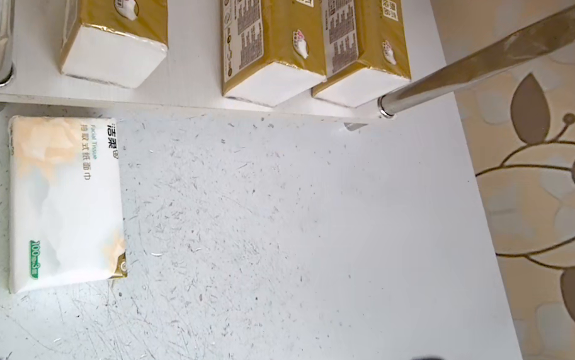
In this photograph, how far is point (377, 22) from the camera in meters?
0.460

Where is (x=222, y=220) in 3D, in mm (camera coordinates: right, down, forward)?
(-76, 42, 469)

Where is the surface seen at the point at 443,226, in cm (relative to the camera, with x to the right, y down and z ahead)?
(22.5, 6.1, 70.3)

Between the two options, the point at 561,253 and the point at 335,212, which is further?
the point at 561,253

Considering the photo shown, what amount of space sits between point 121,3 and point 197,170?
211mm

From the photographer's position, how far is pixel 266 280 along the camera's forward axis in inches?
19.24

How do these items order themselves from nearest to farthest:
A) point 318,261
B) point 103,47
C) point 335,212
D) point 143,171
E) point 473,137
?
1. point 103,47
2. point 143,171
3. point 318,261
4. point 335,212
5. point 473,137

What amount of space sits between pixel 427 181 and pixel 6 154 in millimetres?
585

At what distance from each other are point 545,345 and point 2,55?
0.861 metres

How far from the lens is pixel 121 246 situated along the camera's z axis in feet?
1.131

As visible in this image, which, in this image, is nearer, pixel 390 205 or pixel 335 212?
pixel 335 212

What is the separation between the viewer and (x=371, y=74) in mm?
457

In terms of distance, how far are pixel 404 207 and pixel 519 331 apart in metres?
0.334

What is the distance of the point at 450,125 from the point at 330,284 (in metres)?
0.379

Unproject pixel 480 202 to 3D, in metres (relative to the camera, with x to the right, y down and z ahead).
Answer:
(0.306, 0.030, 0.776)

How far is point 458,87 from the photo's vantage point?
0.499 meters

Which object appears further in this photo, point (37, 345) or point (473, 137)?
point (473, 137)

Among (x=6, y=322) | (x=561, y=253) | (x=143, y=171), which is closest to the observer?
(x=6, y=322)

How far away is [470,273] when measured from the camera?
0.716 meters

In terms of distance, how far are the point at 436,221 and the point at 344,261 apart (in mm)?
200

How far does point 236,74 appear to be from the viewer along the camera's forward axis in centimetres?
39.7

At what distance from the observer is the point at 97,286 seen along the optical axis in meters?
0.374

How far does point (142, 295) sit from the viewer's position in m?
0.400
